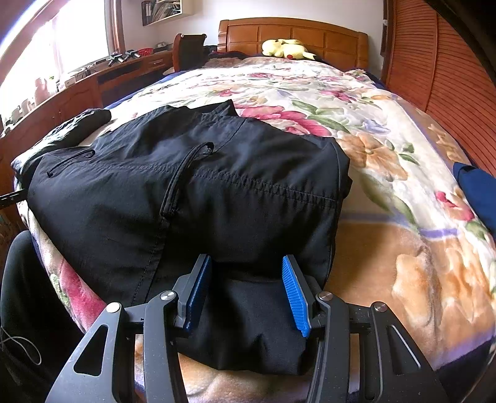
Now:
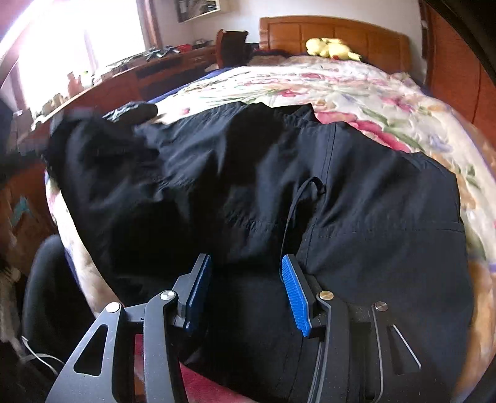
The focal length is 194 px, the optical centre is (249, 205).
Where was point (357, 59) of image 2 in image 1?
[311, 58]
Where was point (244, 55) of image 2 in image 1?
[201, 58]
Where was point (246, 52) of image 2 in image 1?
[204, 55]
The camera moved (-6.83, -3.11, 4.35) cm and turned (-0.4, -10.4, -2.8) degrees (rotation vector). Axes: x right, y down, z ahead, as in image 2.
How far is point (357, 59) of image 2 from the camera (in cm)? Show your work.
Same point in image 1: (311, 58)
Lens distortion: too large to triangulate
Depth ≈ 89.0 cm
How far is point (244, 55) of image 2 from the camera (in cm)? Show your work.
Same point in image 1: (201, 58)
Lens distortion: too large to triangulate
Depth ≈ 108.1 cm
